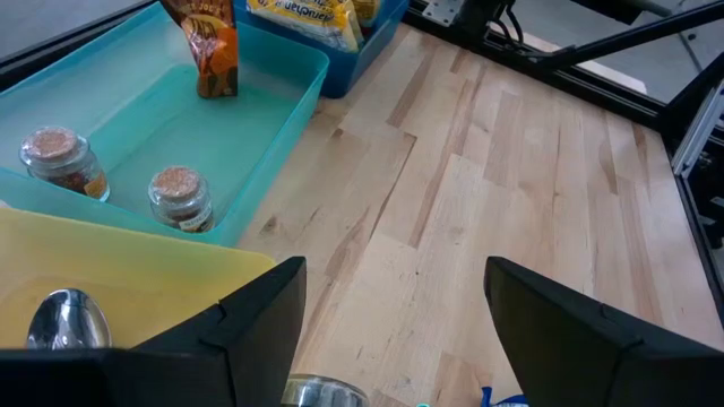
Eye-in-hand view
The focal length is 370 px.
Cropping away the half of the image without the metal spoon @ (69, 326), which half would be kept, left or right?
left
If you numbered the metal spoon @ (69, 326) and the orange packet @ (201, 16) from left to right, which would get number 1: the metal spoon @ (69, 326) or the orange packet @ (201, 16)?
the metal spoon
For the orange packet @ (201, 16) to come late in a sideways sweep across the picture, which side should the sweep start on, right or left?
right
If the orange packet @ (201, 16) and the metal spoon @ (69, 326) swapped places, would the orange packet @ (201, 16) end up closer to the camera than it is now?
yes
